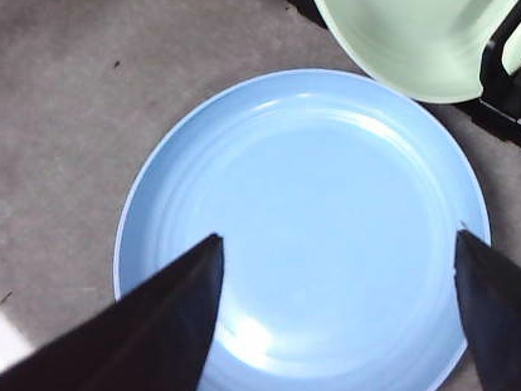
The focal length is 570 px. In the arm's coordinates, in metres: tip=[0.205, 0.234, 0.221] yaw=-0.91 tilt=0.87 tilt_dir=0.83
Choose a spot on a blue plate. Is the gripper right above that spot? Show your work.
Blue plate: pixel (335, 189)
Spot straight below the gripper: (406, 344)
Gap right in the picture ≈ -0.037 m
Gap up in the picture ≈ 0.083 m
Picture right, in the arm's axes = (cos(yaw), sin(yaw)) = (cos(-0.91), sin(-0.91)) = (0.614, -0.790)
Picture up, in the arm's axes = (-sin(yaw), cos(yaw)) = (0.790, 0.614)
Move = gap right · picture right + gap up · picture up = -0.037 · (0.614, -0.790) + 0.083 · (0.790, 0.614) = (0.043, 0.080) m
New position = tip + move = (0.205, 0.234) + (0.043, 0.080) = (0.248, 0.314) m
Length of the move = √(0.043² + 0.080²) = 0.091 m
Lined up (within 0.02 m)? 0.091 ≥ 0.02, so no
